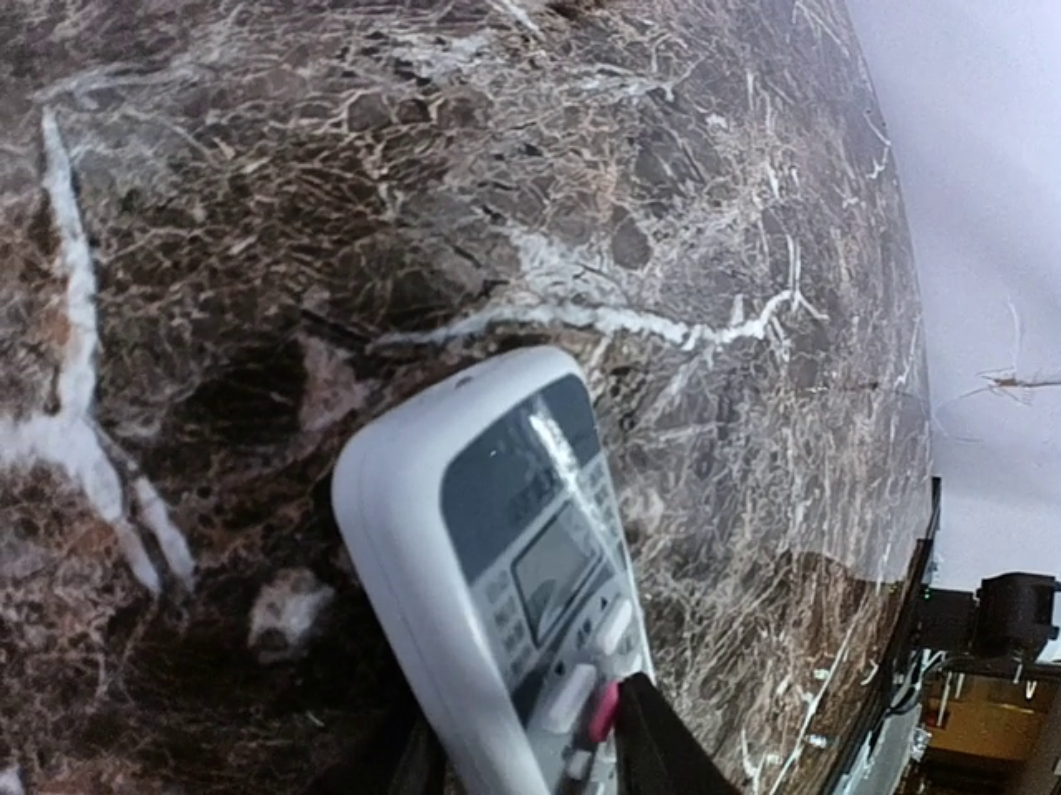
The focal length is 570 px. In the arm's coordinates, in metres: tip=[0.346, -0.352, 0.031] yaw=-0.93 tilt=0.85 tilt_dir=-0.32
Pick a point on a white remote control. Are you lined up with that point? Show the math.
White remote control: at (476, 512)
Going straight down, the gripper lands at: (530, 701)
Offset right in the image ≈ -0.021 m
Offset up in the image ≈ 0.039 m
Image right, in the arm's axes = (cos(yaw), sin(yaw)) = (cos(-0.93), sin(-0.93)) = (0.598, -0.802)
Image up, in the arm's axes = (-sin(yaw), cos(yaw)) = (0.802, 0.598)
Move = offset right × image right + offset up × image up = -0.021 × (0.598, -0.802) + 0.039 × (0.802, 0.598) = (0.019, 0.040) m
New position = tip + move = (0.346, -0.352) + (0.019, 0.040) = (0.365, -0.312) m
Distance to move = √(0.019² + 0.040²) = 0.044 m
Lined up (within 0.02 m)? 0.044 ≥ 0.02, so no
